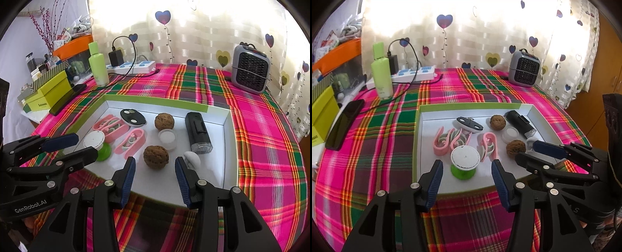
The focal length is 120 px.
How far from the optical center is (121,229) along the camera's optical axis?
0.10 meters

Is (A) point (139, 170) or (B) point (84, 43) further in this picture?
(B) point (84, 43)

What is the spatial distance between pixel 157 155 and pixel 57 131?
0.26m

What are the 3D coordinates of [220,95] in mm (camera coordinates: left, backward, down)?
(-161, -248, -85)

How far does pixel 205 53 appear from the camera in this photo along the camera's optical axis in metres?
0.38

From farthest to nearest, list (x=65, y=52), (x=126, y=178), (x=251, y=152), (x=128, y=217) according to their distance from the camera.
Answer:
(x=65, y=52) > (x=251, y=152) > (x=128, y=217) > (x=126, y=178)

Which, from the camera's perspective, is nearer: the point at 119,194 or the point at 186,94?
the point at 119,194

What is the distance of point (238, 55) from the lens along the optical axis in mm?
208

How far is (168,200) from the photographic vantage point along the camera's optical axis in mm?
117

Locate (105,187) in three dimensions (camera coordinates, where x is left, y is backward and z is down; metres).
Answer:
(0.033, -0.071, 0.039)

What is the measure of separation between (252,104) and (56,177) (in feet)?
1.22

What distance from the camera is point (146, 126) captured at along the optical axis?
7.76 inches

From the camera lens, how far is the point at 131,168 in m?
0.10

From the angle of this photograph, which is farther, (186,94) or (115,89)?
(115,89)

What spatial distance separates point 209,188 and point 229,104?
0.22 meters

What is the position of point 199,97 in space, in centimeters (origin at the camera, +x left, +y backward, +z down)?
(-9.9, -24.1, -7.1)

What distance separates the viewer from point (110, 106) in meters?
0.24

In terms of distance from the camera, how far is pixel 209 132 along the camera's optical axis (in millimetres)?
174

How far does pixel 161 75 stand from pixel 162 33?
0.22 meters

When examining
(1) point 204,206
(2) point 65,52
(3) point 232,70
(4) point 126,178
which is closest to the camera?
(1) point 204,206

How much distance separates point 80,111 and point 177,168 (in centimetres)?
27.8

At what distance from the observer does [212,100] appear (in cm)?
23.1

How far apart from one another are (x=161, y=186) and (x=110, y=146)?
0.10 m
